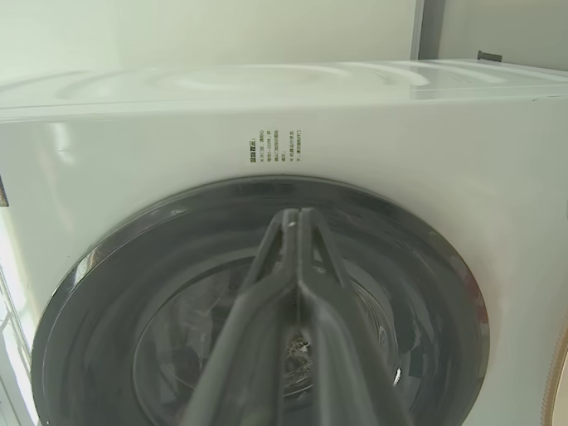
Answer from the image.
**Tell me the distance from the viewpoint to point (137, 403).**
About 50.1 centimetres.

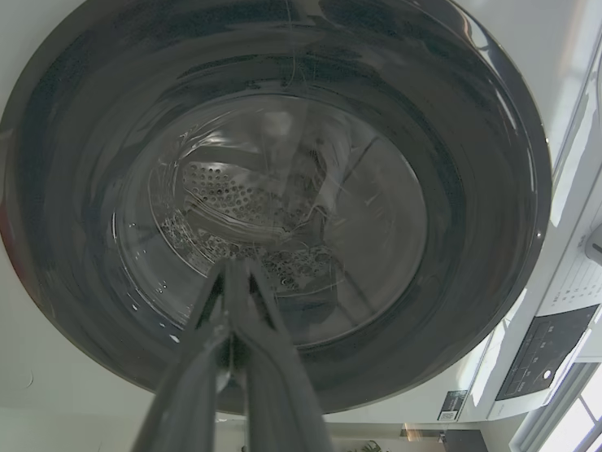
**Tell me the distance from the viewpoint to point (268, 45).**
About 30.5 centimetres.

